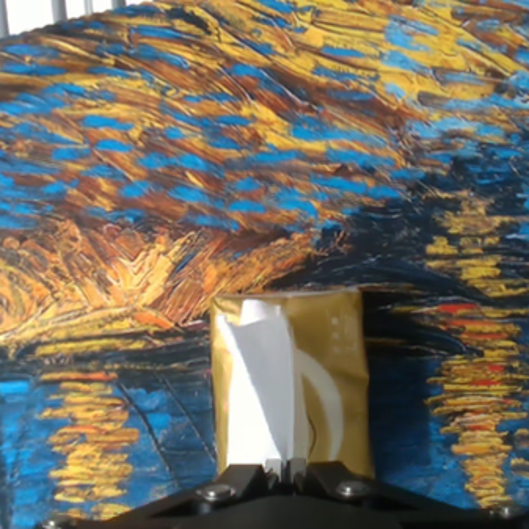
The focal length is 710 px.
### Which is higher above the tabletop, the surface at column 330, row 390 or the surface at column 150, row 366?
The surface at column 330, row 390

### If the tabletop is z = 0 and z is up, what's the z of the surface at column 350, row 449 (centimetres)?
About 5.5 cm

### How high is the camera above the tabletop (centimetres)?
About 45.9 cm

